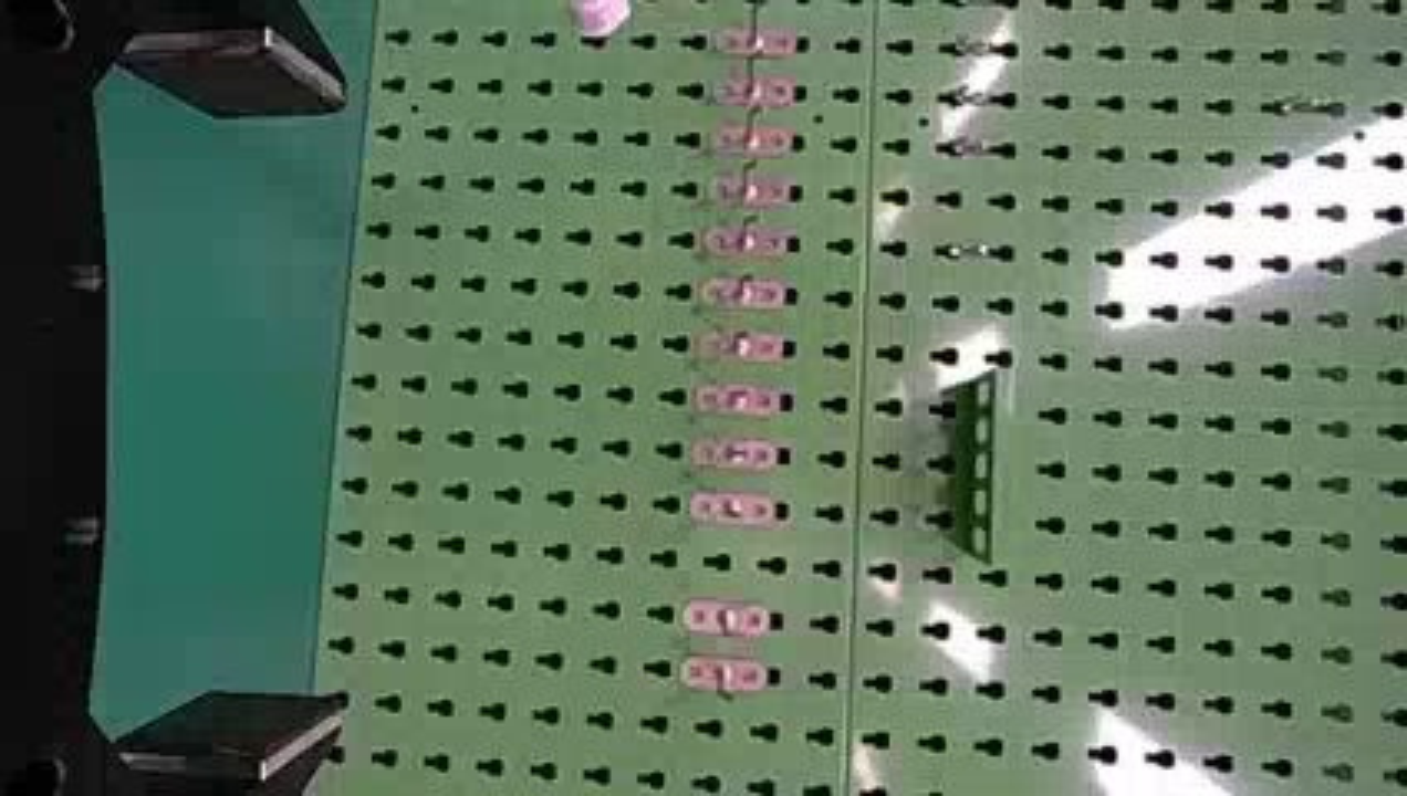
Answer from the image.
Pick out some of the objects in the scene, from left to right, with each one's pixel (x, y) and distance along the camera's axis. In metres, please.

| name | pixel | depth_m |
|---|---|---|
| pink plastic object | [698, 671] | 0.648 |
| pink plastic object | [708, 618] | 0.647 |
| pink plastic object | [708, 505] | 0.660 |
| pink plastic object | [711, 399] | 0.668 |
| pink plastic object | [728, 240] | 0.676 |
| pink plastic object | [731, 41] | 0.692 |
| pink plastic object | [731, 140] | 0.684 |
| pink plastic object | [731, 293] | 0.672 |
| pink plastic object | [738, 452] | 0.657 |
| pink plastic object | [748, 346] | 0.668 |
| pink plastic object | [751, 190] | 0.679 |
| pink plastic object | [758, 94] | 0.685 |
| green pegboard | [781, 396] | 0.688 |

